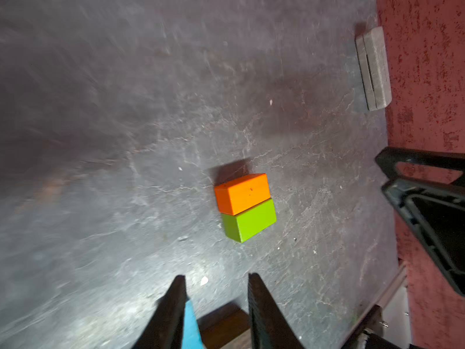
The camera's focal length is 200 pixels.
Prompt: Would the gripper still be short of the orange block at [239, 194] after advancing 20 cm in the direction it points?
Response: No

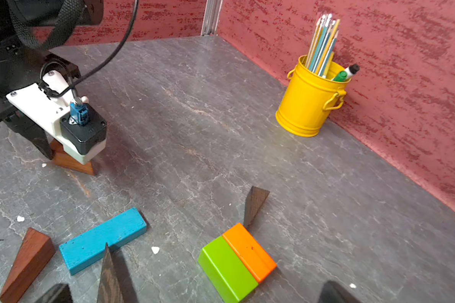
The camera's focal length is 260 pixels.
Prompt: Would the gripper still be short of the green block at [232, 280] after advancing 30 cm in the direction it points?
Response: No

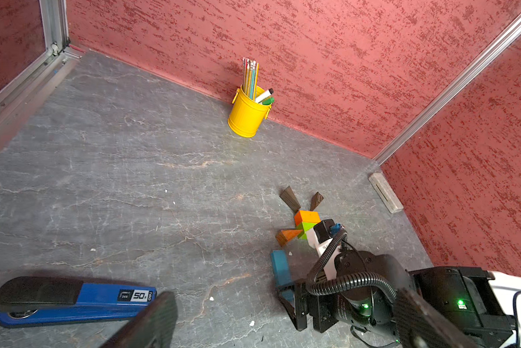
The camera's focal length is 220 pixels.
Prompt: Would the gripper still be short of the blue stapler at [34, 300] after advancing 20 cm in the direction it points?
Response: No

